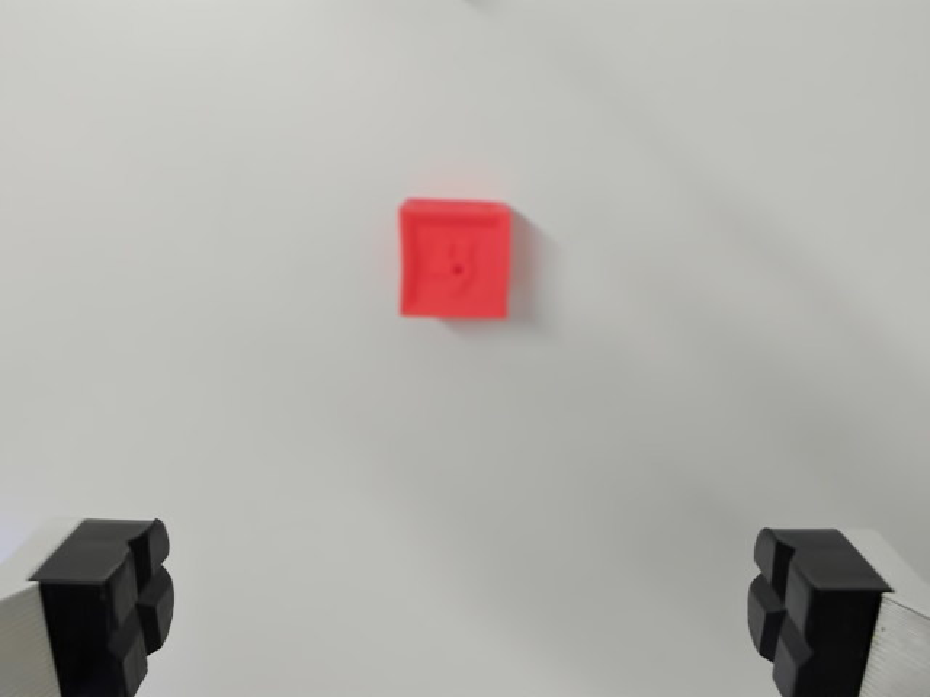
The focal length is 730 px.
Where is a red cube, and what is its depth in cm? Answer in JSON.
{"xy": [454, 240], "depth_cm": 35.7}
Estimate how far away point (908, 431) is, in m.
0.435
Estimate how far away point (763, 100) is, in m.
0.383
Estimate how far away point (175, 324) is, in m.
0.412
